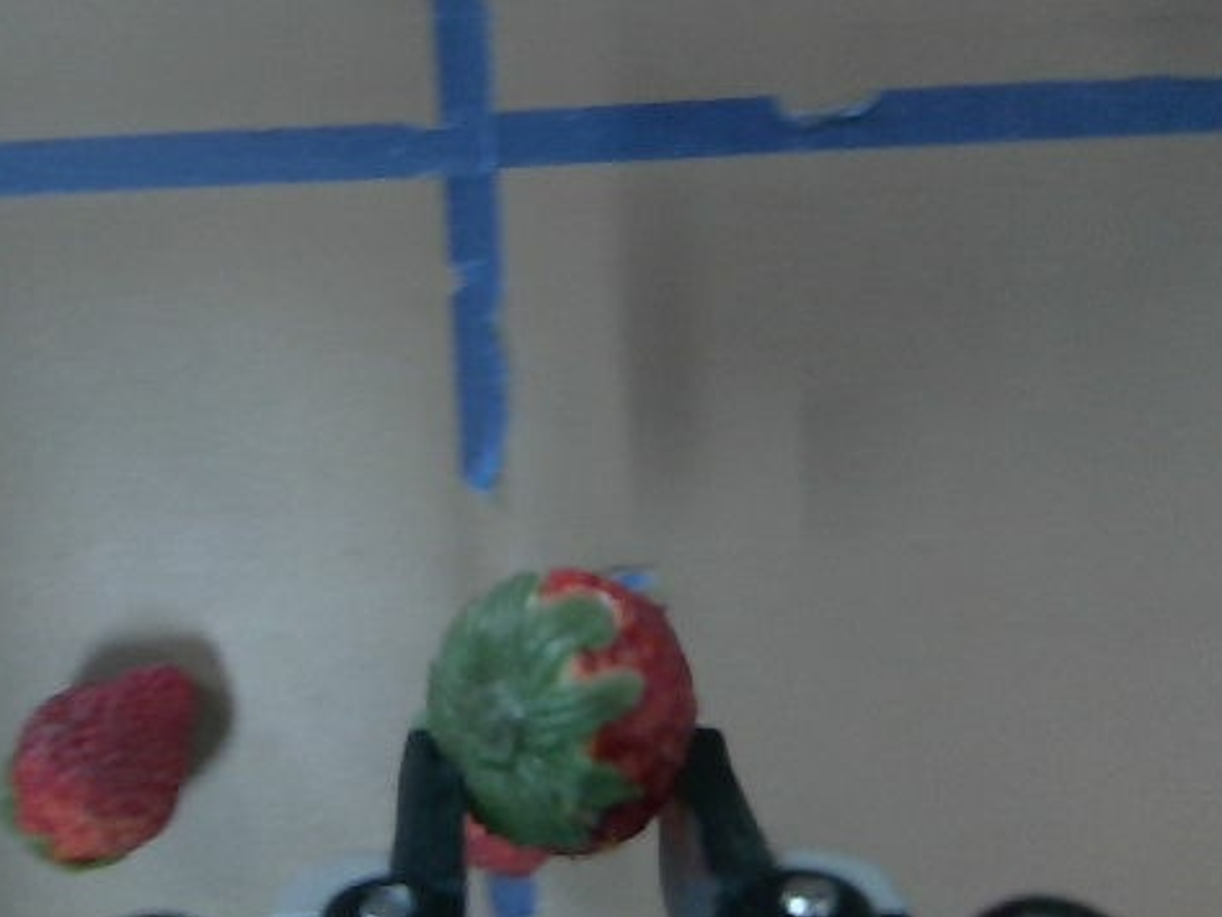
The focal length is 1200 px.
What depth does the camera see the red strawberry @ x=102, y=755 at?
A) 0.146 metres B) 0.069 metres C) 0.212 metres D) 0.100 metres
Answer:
C)
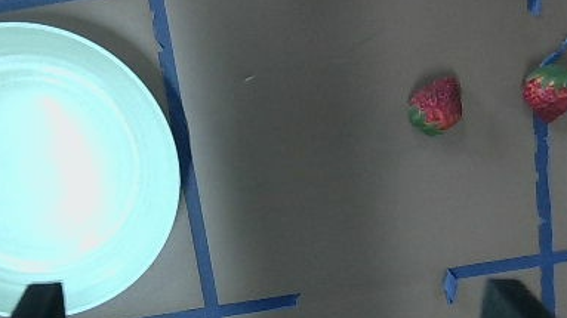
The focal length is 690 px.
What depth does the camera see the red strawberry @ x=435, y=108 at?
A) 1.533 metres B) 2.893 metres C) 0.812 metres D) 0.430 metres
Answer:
D)
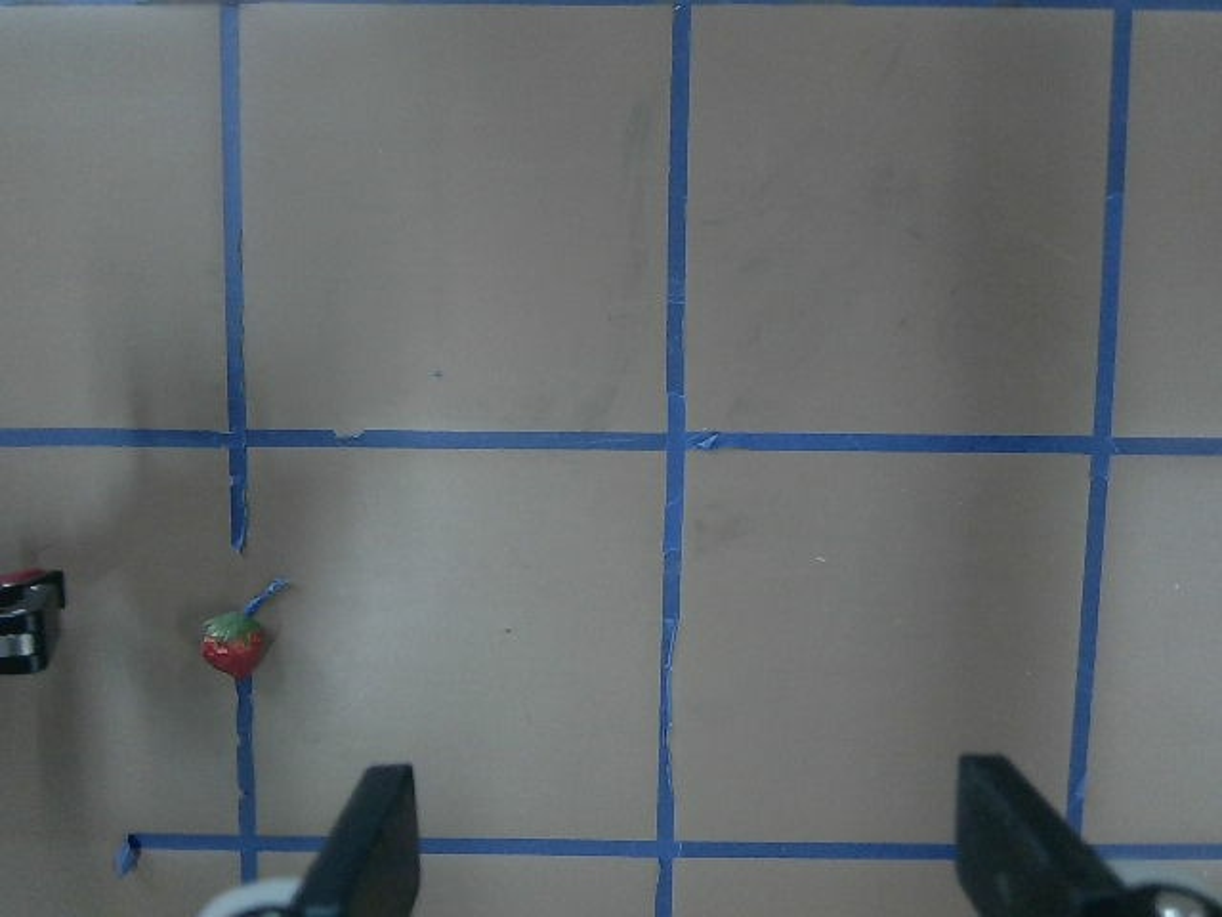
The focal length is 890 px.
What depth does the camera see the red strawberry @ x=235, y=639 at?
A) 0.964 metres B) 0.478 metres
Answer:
B)
